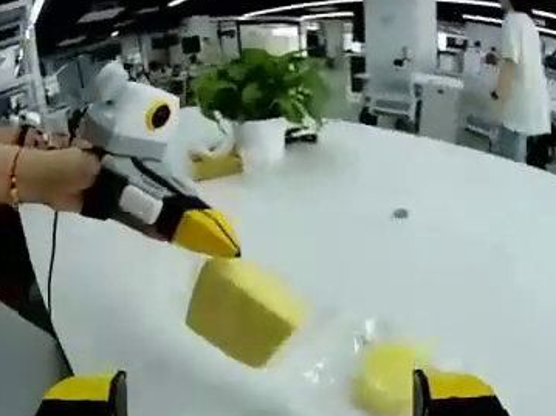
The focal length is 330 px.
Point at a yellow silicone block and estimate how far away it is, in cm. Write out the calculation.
Location: (243, 310)
Opposite edges: (197, 280), (285, 338)
Apparent size = sqrt((285 - 197)**2 + (338 - 280)**2) = 105 px
Real size ~ 8.1 cm
Depth = focal length * real size / apparent size = 330 * 8.1 / 105 = 25.5 cm
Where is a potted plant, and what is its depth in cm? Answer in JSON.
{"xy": [260, 90], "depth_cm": 77.6}
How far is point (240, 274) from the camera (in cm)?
24.6
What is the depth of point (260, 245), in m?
0.564
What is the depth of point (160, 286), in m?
0.486
